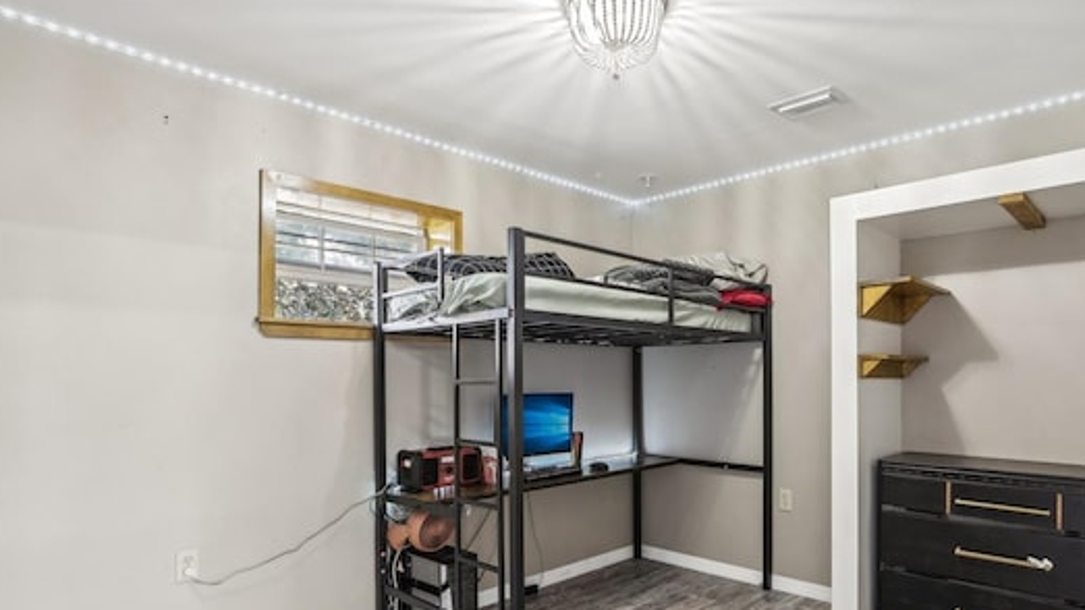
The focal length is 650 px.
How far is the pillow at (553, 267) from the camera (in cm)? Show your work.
Edges: (524, 265), (575, 273)
Actual size ≈ 21.0 cm
Size in the image = sqrt((575 - 524)^2 + (273 - 265)^2) = 52 px
Distance from the camera = focal length * actual size / size in the image = 650 * 21.0 / 52 = 262.5 cm
